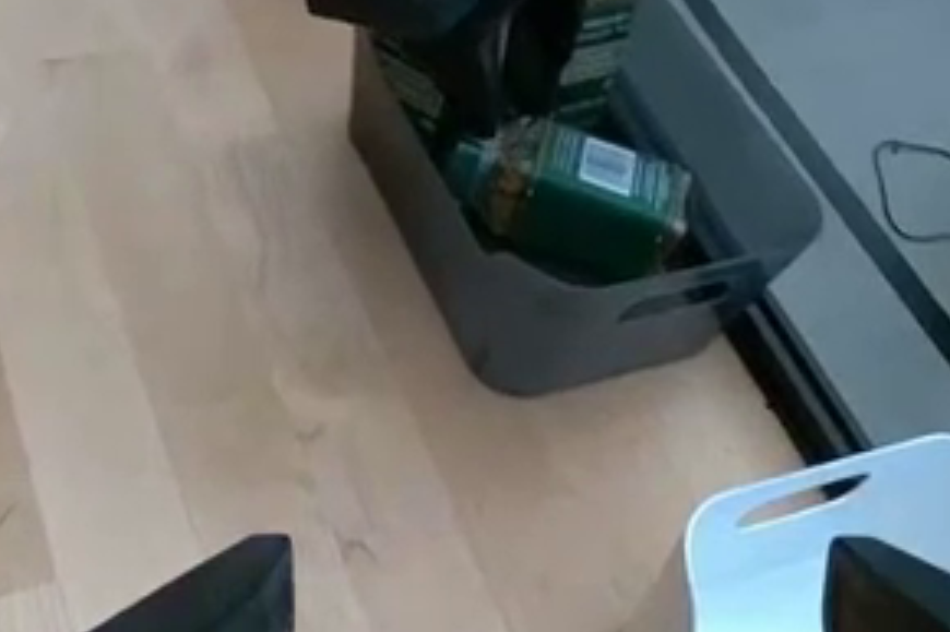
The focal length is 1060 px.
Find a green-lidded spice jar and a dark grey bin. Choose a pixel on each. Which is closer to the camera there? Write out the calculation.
Green-lidded spice jar: pixel (578, 201), depth ≈ 44.2 cm
Dark grey bin: pixel (551, 335), depth ≈ 40.2 cm
Depths: 40.2 < 44.2
Answer: dark grey bin
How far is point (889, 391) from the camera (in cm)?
167.6
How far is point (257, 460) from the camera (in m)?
0.390
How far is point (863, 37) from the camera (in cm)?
228.0
